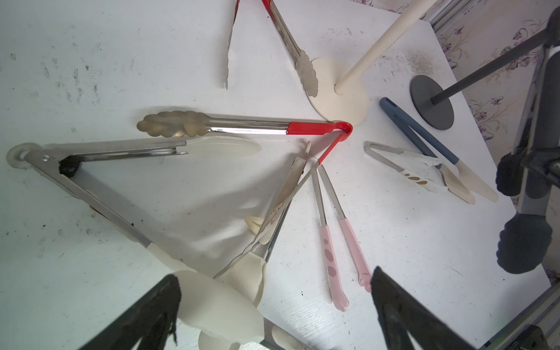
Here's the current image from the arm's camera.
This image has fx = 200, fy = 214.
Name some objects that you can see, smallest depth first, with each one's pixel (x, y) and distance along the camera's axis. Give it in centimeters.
1. metal tongs: [190, 123]; 22.8 cm
2. pink tongs: [339, 299]; 24.3 cm
3. metal tongs: [370, 148]; 34.9 cm
4. cream paper towel holder: [342, 95]; 36.6 cm
5. dark gray stand: [432, 103]; 46.9 cm

